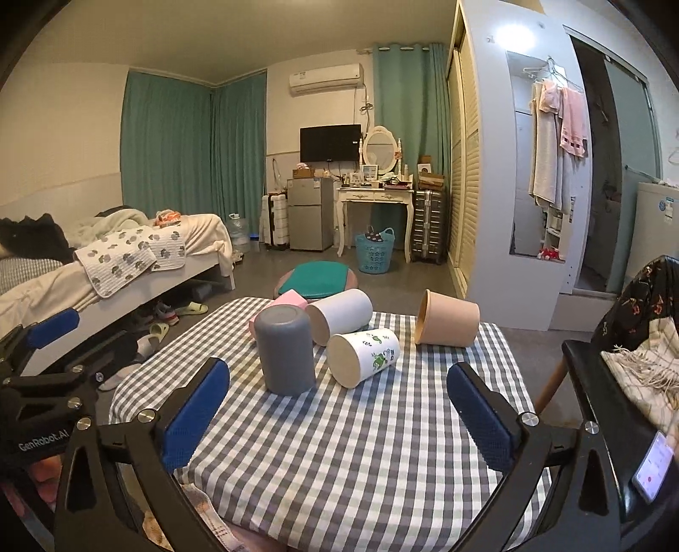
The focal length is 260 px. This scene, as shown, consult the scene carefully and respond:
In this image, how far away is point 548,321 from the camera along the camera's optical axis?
3.994ft

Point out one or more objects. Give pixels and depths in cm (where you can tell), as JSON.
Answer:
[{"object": "dark patterned cloth", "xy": [637, 340]}, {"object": "grey cup", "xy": [287, 350], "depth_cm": 28.3}, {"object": "checked table", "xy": [361, 446], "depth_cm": 23.2}, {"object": "phone", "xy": [654, 467]}]

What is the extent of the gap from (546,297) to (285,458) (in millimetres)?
1586

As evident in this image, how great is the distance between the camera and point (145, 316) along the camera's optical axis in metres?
1.32

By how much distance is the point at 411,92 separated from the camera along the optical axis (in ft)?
7.21

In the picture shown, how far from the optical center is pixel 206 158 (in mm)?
3165

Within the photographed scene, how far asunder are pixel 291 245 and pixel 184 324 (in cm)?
171.7

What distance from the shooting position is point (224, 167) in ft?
10.80

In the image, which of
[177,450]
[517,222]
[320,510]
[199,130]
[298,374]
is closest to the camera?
[177,450]

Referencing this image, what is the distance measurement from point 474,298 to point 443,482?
52.64 inches

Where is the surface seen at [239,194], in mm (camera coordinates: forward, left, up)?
(3381, 1419, 1305)

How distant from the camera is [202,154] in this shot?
10.051ft

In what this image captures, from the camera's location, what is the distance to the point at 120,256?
0.95m

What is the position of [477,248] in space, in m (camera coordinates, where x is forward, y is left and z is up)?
(1.232, -0.726, 0.196)

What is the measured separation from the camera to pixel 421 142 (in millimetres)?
2390

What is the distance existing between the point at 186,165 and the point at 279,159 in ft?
4.32

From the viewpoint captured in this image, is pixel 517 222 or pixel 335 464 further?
pixel 517 222

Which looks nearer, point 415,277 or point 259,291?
point 259,291
